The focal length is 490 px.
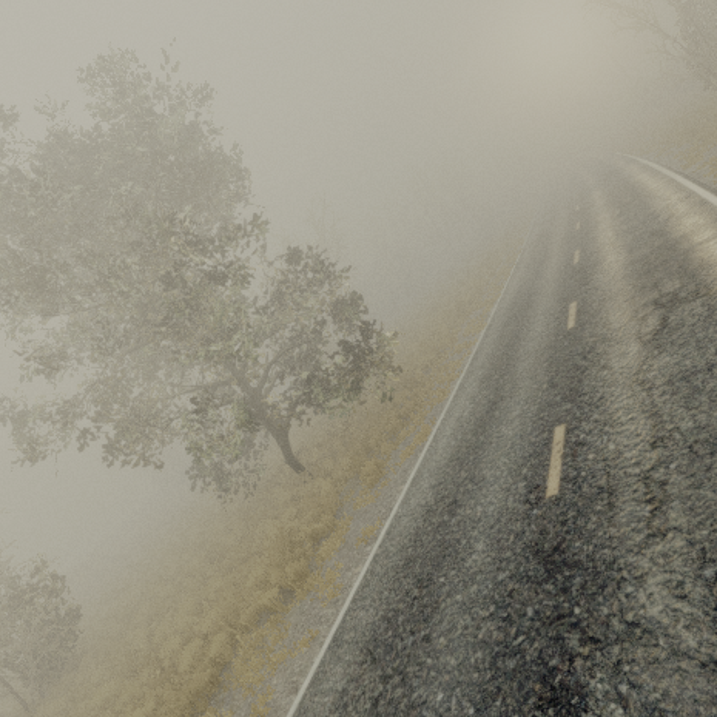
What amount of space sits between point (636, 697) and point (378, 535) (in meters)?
6.09

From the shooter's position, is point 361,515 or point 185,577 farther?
point 185,577

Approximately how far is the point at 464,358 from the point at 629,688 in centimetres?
1313

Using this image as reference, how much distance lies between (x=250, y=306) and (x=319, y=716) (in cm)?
948

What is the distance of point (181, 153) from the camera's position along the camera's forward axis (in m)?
13.7

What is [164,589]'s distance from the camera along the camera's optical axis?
54.6 ft

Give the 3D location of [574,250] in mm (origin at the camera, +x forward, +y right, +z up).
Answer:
(17633, 7653, 3920)

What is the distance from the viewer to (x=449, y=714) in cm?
473

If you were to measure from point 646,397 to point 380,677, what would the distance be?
15.7 ft

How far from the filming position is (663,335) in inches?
311

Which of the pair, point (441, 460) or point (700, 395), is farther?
point (441, 460)

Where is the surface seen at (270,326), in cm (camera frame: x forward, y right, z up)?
(1521, -276, 106)

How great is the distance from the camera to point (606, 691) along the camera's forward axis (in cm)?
392

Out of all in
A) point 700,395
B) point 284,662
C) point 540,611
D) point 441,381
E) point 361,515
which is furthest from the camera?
point 441,381

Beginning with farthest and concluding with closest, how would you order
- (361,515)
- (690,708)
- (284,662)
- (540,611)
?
(361,515) → (284,662) → (540,611) → (690,708)

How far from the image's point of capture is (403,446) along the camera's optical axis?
43.6ft

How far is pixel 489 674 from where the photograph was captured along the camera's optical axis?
15.7 ft

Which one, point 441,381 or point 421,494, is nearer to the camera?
point 421,494

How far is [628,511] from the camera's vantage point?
528 centimetres

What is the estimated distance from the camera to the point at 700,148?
18950 millimetres
